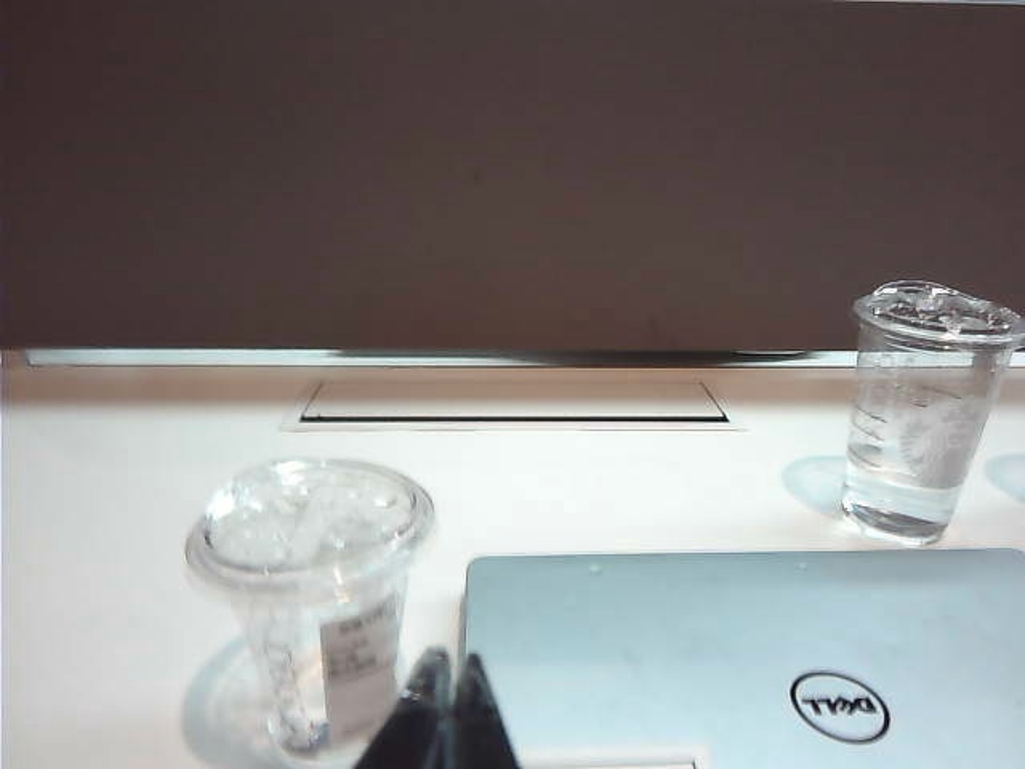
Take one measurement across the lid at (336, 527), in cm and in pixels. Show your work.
True size: about 8.9 cm
Opposite edges: (194, 527), (430, 527)
Apparent size = 430 - 194 = 236 px
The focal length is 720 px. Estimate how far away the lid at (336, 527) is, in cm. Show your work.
Distance from the camera = focal length * true size / apparent size = 720 * 8.9 / 236 = 27.2 cm
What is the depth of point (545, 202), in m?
0.69
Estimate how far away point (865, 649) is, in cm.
34.9
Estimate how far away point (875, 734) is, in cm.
30.2
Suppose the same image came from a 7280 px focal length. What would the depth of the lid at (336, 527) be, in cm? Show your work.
Distance from the camera = focal length * true size / apparent size = 7280 * 8.9 / 236 = 274.5 cm
